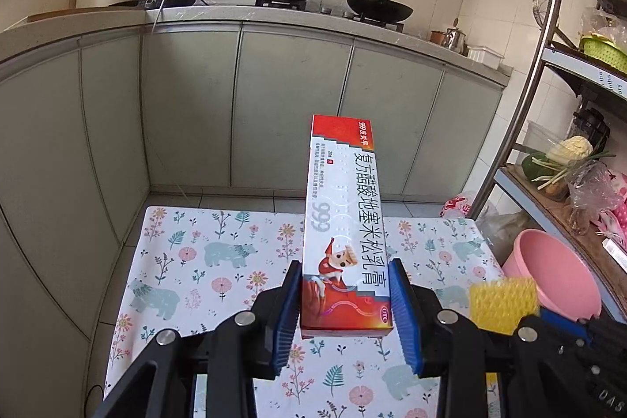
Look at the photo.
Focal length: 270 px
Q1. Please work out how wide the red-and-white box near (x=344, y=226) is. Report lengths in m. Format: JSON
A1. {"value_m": 0.038}

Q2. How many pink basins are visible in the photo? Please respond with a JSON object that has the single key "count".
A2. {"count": 1}

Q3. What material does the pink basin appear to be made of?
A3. The pink basin appears to be made of plastic.

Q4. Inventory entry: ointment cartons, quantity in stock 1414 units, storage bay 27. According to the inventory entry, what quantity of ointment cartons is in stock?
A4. 1414 units

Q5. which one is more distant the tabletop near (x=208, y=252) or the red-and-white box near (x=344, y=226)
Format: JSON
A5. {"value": "tabletop"}

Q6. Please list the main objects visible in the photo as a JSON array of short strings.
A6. ["medicine box", "robot grippers", "patterned table covering", "yellow sponge-like object", "pink basin", "metal shelving rack", "kitchen cabinets", "countertop", "black pan", "cauliflower", "green basket"]

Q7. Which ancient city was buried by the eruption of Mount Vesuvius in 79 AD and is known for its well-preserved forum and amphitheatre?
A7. The ancient city was Pompeii.

